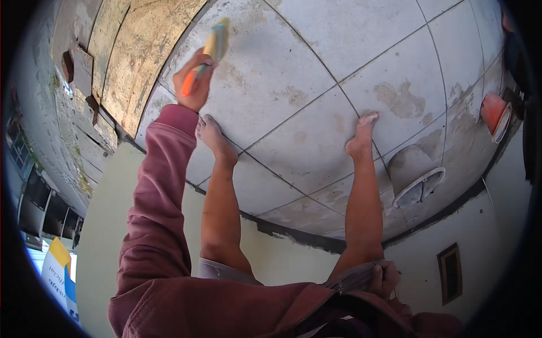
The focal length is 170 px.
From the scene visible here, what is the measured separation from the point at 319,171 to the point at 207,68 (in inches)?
23.28

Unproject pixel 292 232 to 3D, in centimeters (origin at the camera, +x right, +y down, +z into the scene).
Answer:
(15.9, 67.3, 116.3)

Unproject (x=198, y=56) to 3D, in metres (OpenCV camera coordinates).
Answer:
(-0.121, -0.142, 0.244)

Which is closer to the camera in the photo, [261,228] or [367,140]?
[367,140]

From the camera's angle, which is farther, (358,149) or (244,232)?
(244,232)

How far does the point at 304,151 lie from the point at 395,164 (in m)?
0.418

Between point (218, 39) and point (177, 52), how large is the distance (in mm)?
207

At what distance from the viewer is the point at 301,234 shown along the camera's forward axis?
121.3 cm

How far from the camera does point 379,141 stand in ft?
1.872

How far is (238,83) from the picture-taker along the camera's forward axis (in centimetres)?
47.0

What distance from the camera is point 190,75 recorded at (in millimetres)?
233

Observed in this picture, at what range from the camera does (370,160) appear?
486mm

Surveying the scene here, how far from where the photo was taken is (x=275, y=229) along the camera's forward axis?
3.457 feet

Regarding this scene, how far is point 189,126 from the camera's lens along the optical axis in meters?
0.266

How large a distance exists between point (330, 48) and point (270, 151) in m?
0.409

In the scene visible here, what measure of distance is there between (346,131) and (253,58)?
37.7 centimetres

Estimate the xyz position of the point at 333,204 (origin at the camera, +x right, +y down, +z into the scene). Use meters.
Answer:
(0.352, 0.352, 0.883)

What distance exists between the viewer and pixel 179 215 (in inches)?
8.66

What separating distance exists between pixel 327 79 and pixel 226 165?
0.402m

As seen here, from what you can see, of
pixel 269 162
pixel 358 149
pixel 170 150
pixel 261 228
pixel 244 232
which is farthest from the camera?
pixel 261 228

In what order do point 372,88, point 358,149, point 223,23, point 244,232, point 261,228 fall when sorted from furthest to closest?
point 261,228 > point 244,232 > point 358,149 > point 372,88 > point 223,23

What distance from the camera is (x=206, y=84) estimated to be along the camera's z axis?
27.6 cm
